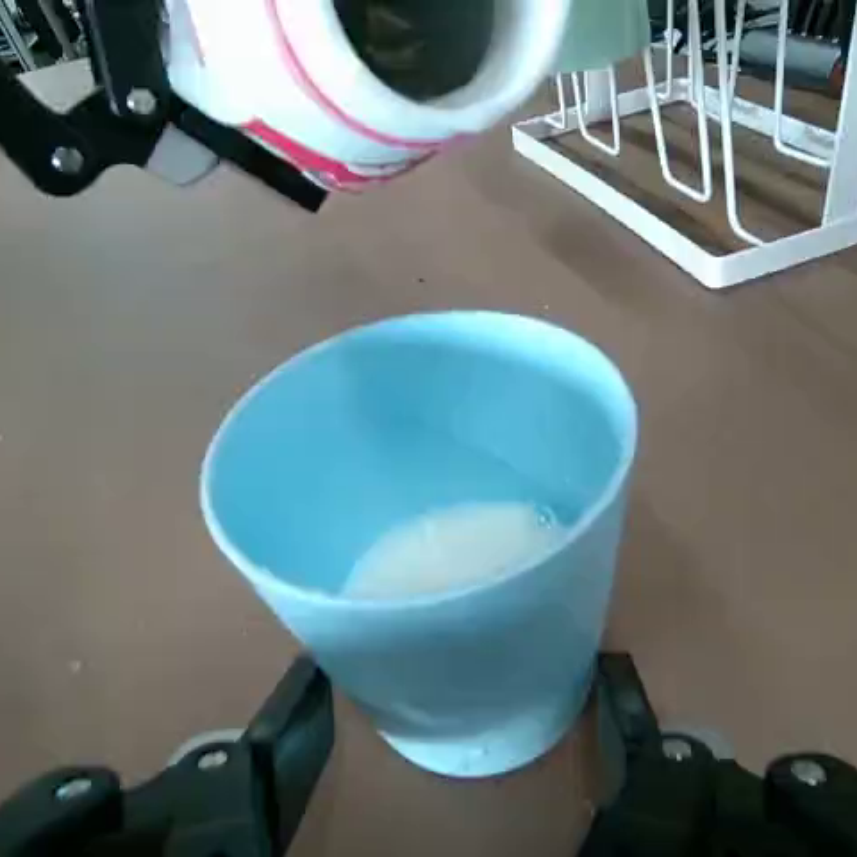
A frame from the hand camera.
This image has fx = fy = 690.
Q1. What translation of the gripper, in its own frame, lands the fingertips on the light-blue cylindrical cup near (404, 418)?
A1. 0.6 in to the left, then 2.2 in up, then 0.4 in forward

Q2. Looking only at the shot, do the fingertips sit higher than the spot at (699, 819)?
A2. yes

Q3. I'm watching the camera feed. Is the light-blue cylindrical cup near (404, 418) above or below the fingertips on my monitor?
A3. above

